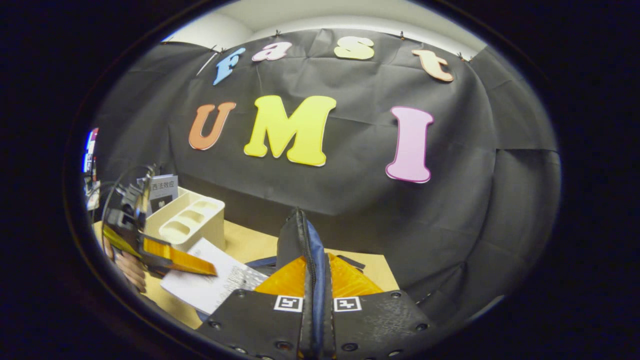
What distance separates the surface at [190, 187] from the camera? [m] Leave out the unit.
0.694
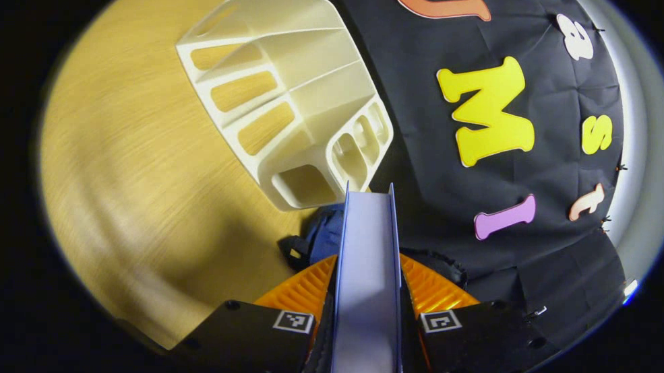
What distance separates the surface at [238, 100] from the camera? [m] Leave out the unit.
0.300
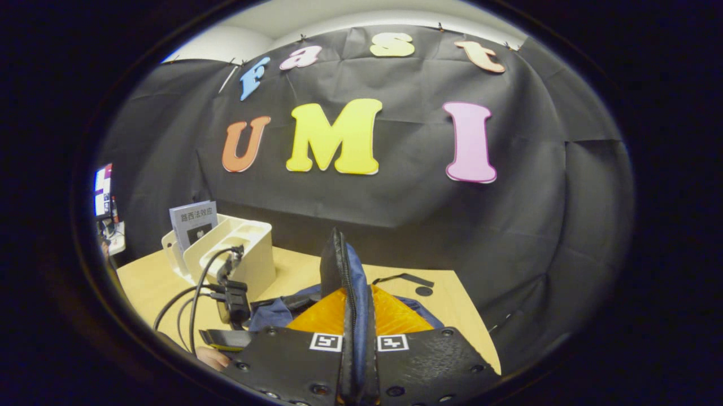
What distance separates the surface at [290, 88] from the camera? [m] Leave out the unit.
0.599
